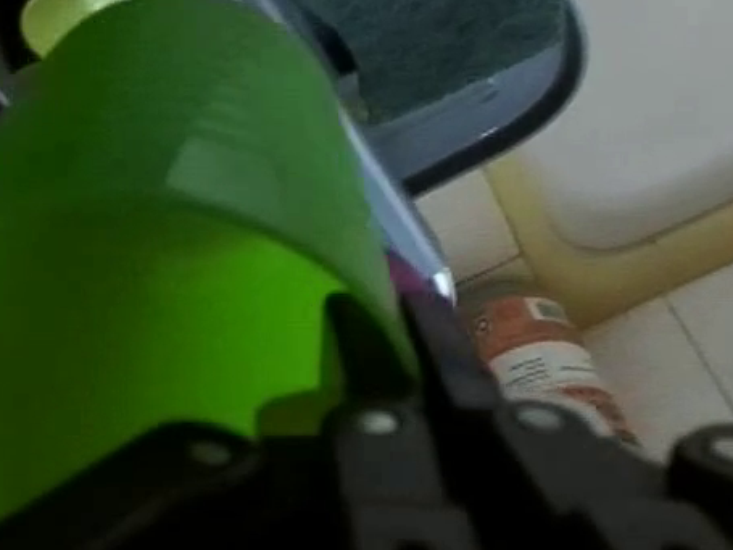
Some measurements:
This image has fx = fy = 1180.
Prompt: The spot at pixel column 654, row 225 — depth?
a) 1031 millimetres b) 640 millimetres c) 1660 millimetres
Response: b

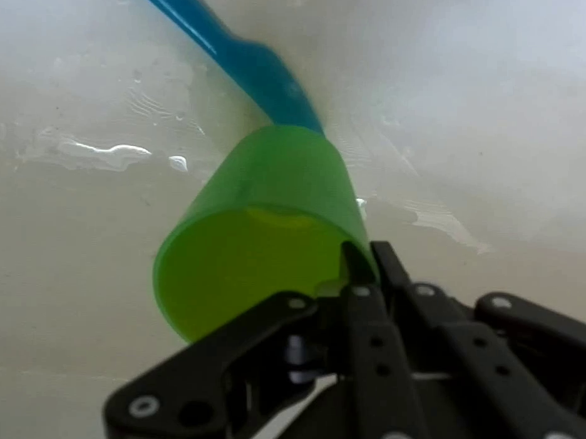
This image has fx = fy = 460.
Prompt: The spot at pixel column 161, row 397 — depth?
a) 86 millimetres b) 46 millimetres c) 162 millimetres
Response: a

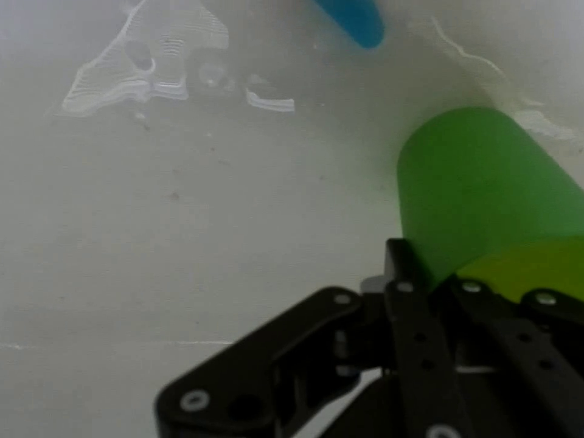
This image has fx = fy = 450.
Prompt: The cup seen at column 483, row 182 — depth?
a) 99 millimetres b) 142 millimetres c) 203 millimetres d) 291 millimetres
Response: b

